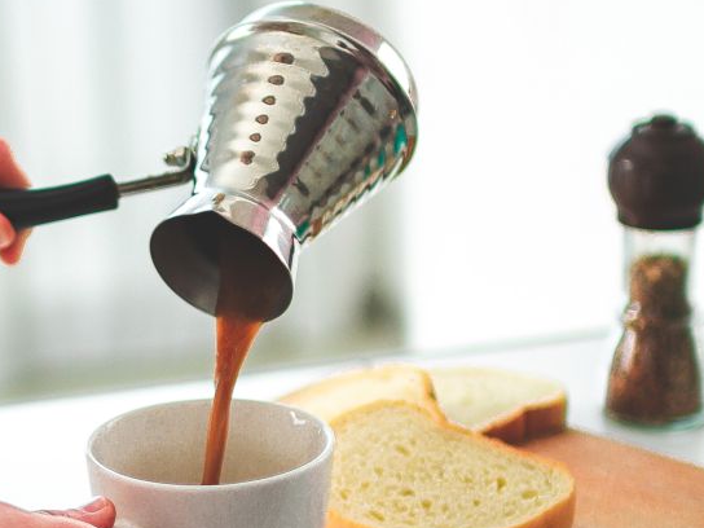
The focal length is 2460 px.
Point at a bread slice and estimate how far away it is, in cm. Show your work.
Location: (439, 495)
Endpoints: (333, 474), (573, 520)
Size in the image = sqrt((573 - 333)**2 + (520 - 474)**2) = 244 px
Real size ~ 10.0 cm
Depth = focal length * real size / size in the image = 2460 * 10.0 / 244 = 100.8 cm
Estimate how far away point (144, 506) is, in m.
0.863
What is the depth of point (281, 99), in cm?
88.7
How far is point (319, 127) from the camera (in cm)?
88.1
